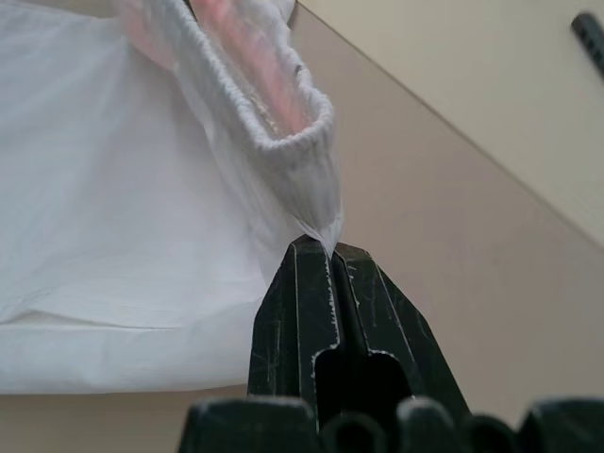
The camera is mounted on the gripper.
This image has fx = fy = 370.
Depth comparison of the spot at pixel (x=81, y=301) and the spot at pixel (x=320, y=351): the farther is the spot at pixel (x=81, y=301).
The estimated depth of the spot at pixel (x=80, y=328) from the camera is 7 in.
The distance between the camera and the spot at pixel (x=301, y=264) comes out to 3 in.
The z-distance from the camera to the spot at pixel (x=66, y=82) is 10 in.
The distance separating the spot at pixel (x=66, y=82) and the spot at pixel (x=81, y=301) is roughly 7 in.
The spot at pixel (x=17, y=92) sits 10 in from the camera.
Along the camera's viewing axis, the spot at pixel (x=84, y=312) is 7 in out.
